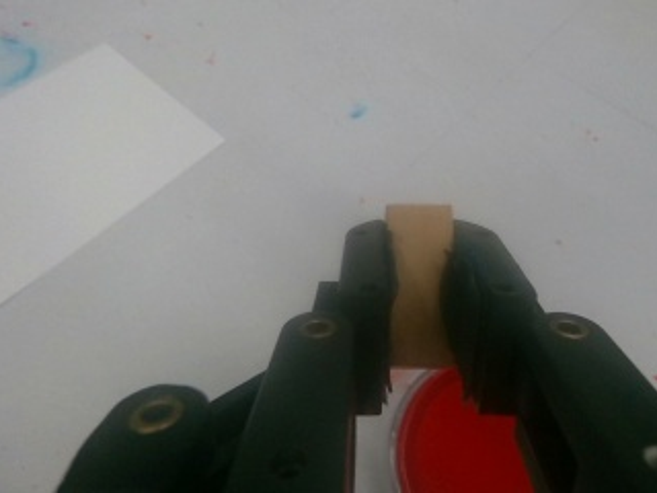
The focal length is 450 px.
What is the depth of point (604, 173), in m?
0.251
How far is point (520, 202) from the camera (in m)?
0.236
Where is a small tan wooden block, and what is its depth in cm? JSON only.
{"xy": [419, 222], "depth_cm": 10.8}
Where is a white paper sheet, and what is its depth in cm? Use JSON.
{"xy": [66, 153], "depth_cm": 22.6}
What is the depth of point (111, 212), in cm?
21.2
